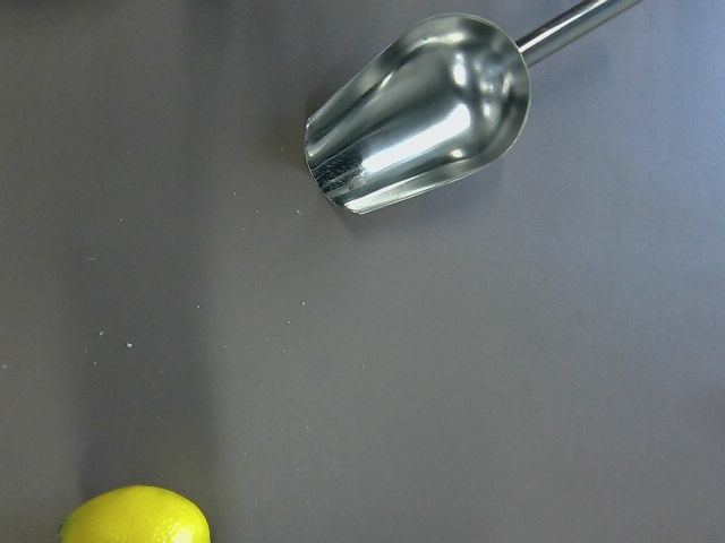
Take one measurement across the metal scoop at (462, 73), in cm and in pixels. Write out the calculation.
Actual span ≈ 9.3 cm
Edges: (421, 22), (515, 140)
Span in the image = √((515 - 421)² + (140 - 22)²) = 151 px
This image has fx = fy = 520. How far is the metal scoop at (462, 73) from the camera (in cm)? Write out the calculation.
Distance from the camera = focal length · actual span / span in the image = 520 · 9.3 / 151 = 32.0 cm
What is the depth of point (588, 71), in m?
0.371
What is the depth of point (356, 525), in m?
0.371
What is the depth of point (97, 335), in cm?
34.4
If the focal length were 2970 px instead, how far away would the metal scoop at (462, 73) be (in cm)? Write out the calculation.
Distance from the camera = focal length · actual span / span in the image = 2970 · 9.3 / 151 = 182.9 cm
